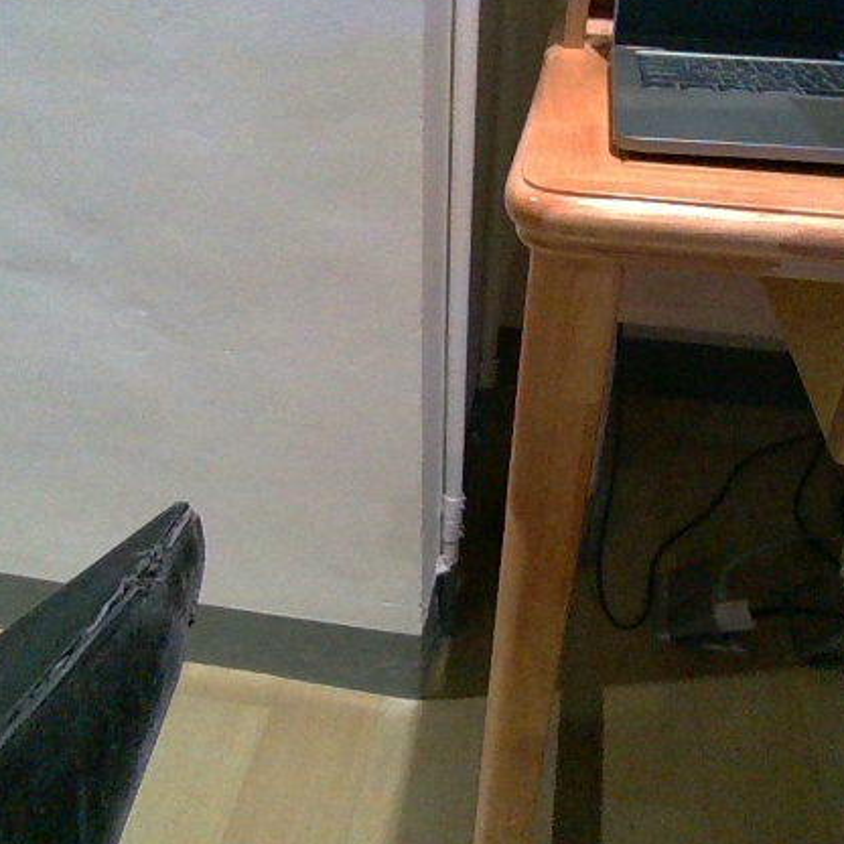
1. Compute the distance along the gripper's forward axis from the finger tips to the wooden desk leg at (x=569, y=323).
Looks like 23.6 centimetres.
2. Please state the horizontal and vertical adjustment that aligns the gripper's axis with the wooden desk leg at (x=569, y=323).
The gripper should go 4.4 centimetres right and 8.8 centimetres down.
